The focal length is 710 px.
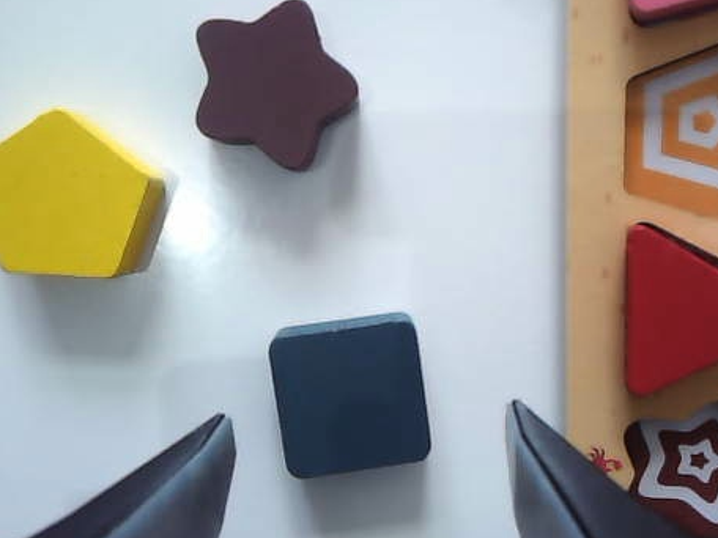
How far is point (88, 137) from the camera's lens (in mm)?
157

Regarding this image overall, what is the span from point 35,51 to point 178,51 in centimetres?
3.2

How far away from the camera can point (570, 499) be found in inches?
3.07

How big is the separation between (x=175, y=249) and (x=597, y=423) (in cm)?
10.9

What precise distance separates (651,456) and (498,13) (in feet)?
0.365

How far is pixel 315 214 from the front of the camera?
17.2 cm

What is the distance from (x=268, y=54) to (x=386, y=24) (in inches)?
1.15

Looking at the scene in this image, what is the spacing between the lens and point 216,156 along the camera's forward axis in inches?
6.74

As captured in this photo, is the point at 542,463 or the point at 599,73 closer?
the point at 542,463

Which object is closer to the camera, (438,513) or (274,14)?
(274,14)

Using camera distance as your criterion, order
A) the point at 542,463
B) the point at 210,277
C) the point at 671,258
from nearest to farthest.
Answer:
the point at 542,463 < the point at 671,258 < the point at 210,277

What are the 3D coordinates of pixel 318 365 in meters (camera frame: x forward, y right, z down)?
(0.162, -0.009, 0.022)

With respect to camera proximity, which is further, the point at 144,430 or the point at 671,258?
the point at 144,430

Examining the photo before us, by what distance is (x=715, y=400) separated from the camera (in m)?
0.160

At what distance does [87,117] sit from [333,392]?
8.5 cm

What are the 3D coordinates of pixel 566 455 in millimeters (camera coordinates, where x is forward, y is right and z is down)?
(91, 27, 24)

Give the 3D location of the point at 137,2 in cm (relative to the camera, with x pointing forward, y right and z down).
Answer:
(16.9, -5.0, -6.0)

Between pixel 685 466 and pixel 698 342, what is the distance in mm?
34

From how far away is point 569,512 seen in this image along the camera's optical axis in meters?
0.076

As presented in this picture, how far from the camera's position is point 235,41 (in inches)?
6.27

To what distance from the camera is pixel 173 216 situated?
0.172 metres

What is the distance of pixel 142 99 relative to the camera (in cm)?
17.1

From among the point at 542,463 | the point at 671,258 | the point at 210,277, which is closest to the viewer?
the point at 542,463
